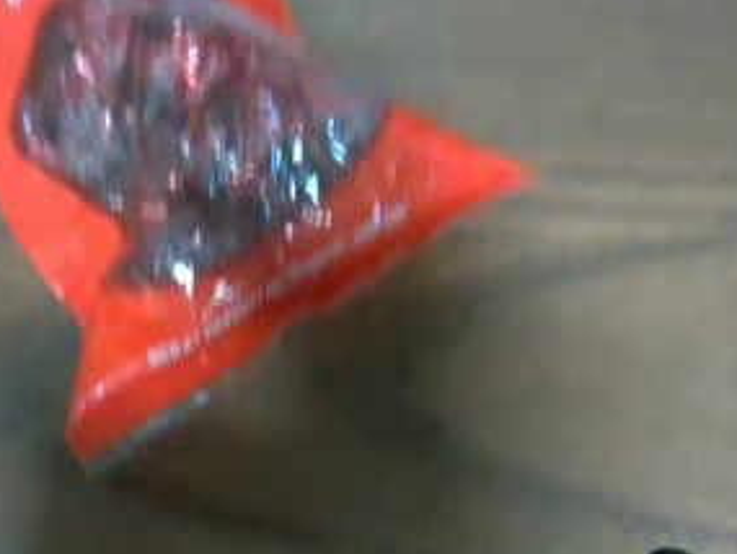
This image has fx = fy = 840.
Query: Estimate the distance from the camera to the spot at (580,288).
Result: It's about 21cm away.
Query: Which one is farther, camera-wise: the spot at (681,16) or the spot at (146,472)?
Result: The spot at (681,16).
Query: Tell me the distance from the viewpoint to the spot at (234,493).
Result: It's 19cm away.
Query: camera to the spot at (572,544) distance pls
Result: About 19cm.
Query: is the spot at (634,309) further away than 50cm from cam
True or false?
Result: false
